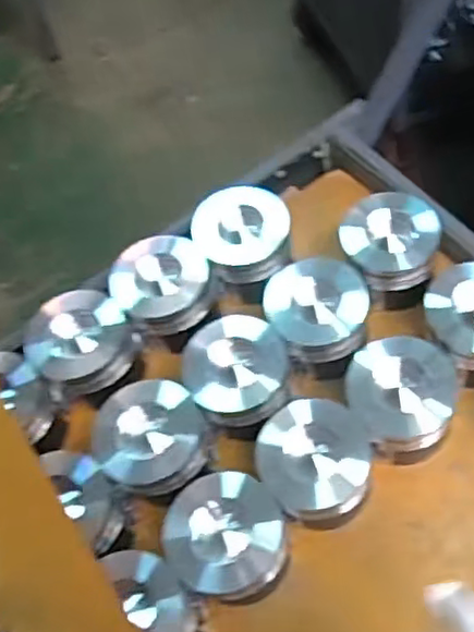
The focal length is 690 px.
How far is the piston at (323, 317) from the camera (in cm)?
80.8
